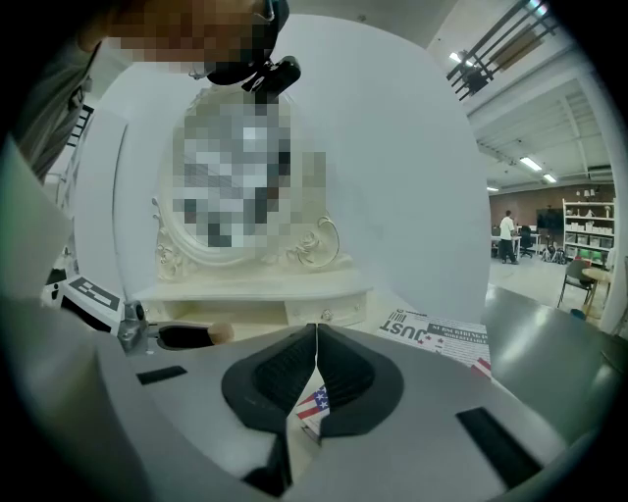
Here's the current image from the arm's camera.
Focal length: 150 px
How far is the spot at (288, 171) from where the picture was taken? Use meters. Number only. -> 0.393
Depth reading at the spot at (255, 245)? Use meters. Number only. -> 0.387
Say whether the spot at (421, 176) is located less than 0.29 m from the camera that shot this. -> No
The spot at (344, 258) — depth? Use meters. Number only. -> 0.395
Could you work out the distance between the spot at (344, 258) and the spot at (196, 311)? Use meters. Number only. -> 0.488
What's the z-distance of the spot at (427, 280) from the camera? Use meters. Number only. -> 0.418
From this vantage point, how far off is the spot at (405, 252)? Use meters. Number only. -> 0.406
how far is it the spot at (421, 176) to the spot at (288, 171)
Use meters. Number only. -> 0.414
